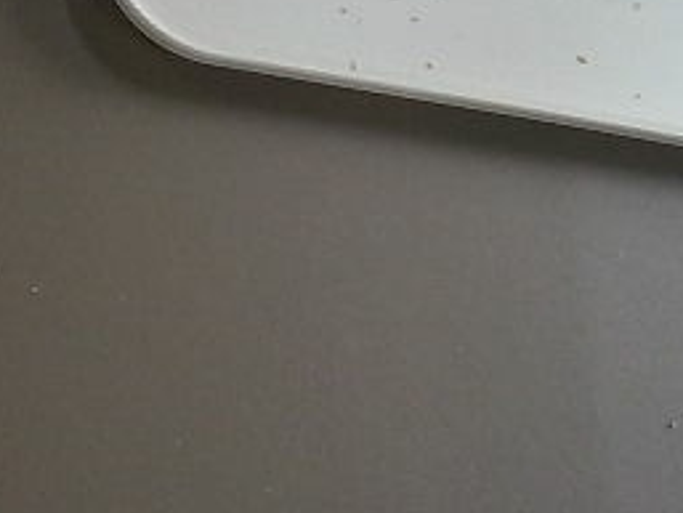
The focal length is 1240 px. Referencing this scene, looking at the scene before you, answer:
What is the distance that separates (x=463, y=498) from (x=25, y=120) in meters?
0.159

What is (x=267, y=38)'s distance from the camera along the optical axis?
0.355 m

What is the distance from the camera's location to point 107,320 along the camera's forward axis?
322mm

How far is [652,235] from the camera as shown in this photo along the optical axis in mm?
399

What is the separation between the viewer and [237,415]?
33.1 cm

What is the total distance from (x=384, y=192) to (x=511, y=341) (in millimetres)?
58

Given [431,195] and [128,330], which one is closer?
[128,330]

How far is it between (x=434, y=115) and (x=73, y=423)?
0.142 m

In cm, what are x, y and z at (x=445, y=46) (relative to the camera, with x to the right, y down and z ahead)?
(3.2, -6.5, 37.9)

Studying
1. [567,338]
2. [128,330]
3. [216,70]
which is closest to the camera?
[128,330]

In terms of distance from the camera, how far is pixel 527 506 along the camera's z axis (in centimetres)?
36.0

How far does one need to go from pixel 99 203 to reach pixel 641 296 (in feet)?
0.567

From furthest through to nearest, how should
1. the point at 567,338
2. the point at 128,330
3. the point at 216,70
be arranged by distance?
the point at 567,338, the point at 216,70, the point at 128,330

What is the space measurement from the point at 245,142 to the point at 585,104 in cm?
11.7

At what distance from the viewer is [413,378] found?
1.160ft

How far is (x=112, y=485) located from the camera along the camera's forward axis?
314 millimetres

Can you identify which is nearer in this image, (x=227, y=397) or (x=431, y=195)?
(x=227, y=397)

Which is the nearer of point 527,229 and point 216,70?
point 216,70

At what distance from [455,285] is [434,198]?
0.027m

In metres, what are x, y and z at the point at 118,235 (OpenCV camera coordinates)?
(-0.059, -0.006, 0.327)

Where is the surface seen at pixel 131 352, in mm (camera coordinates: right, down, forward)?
(-54, 25, 323)

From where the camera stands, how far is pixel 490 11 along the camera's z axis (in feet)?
1.276

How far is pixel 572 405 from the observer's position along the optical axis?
0.373m
